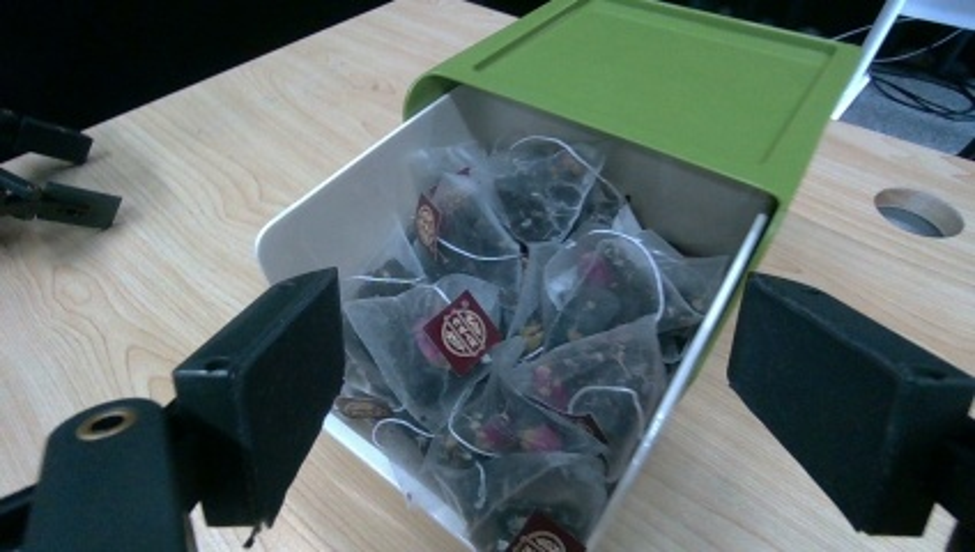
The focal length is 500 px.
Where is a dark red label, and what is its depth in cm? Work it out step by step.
Pixel: (461, 332)
Edge pixels: (444, 308), (482, 357)
Span in pixels = √((482 − 444)² + (357 − 308)²) = 62 px
Actual span ≈ 2.0 cm
Depth = focal length × actual span ÷ span in pixels = 500 × 2.0 ÷ 62 = 16.1 cm
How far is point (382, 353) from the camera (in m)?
0.164
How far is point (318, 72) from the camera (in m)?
0.476
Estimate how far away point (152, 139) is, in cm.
40.6
